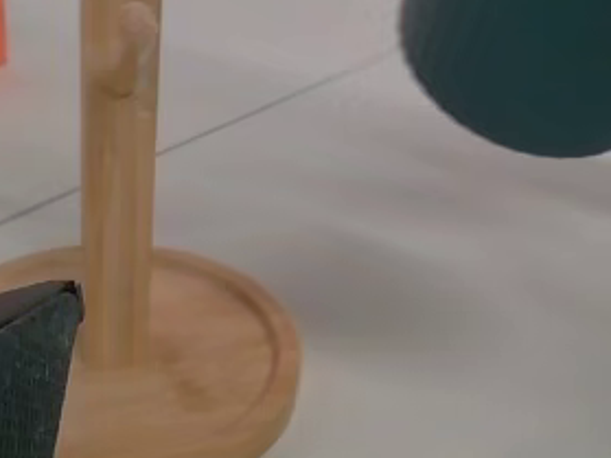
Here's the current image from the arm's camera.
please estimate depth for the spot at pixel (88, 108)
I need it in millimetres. About 235 millimetres.
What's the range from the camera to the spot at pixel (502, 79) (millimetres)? It's roughly 226 millimetres from the lens.
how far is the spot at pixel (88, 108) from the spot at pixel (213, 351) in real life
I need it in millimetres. Roughly 103 millimetres.
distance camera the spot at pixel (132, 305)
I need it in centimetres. Estimated at 27.1 centimetres.
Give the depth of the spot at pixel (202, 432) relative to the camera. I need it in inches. It's 10.5 inches away.
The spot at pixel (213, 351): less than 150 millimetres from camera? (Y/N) N
